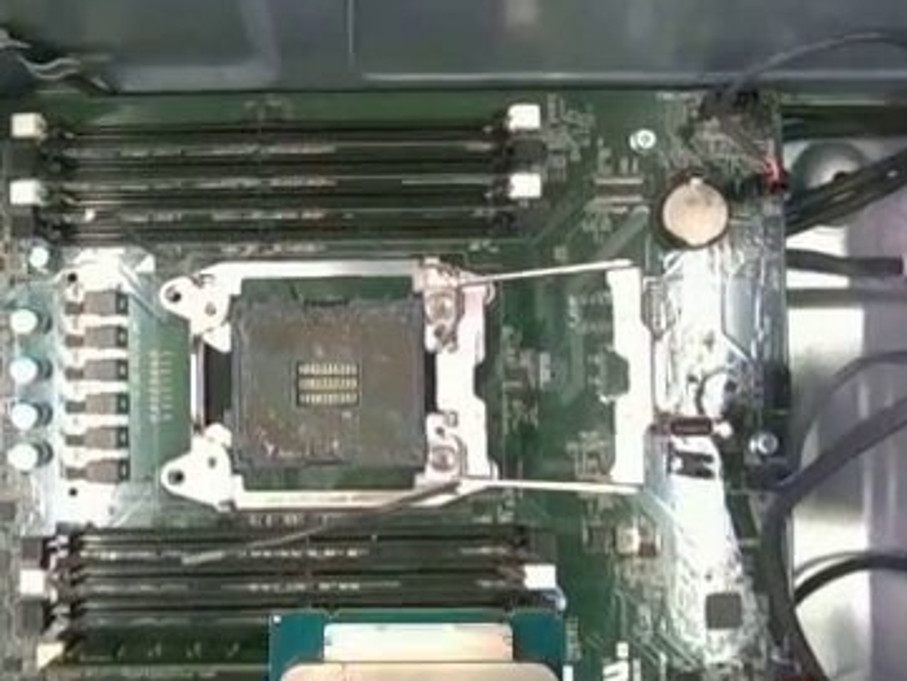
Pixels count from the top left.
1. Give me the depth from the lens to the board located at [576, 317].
12.2 in
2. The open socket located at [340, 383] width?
3.4 in
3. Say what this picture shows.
It shows a computer motherboard from above, with its processor socket open and a processor at the bottom edge of the view.
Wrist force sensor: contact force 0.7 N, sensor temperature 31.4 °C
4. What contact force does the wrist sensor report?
0.7 N
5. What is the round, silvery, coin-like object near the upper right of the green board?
A coin cell battery
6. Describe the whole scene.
A green motherboard sits inside a grey metal case, with an open processor socket in the middle and long dark memory slots above and below it. A processor with a metal lid is partly in view at the bottom edge. Dark cables run along the right side.
